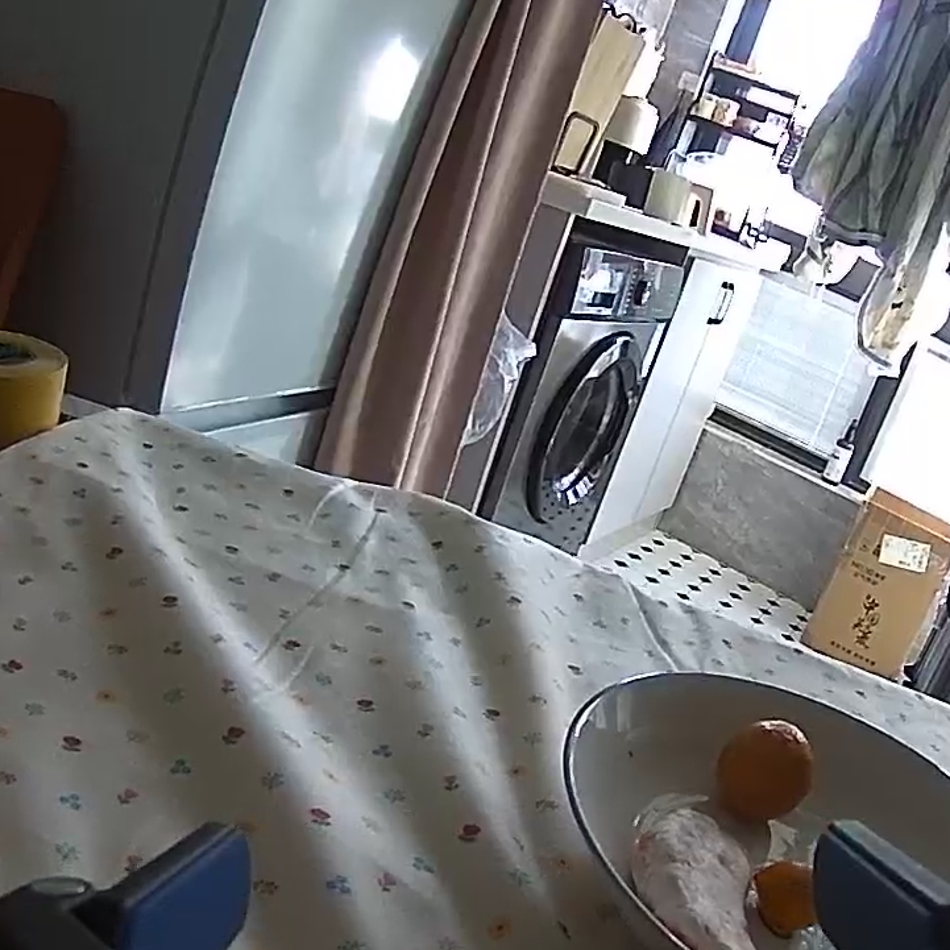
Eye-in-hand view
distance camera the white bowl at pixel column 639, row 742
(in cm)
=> ~36.8 centimeters
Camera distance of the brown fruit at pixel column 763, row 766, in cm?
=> ~36.5 centimeters
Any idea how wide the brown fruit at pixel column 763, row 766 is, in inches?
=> ~1.5 inches
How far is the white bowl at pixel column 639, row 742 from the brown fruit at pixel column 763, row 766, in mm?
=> ~49 millimeters
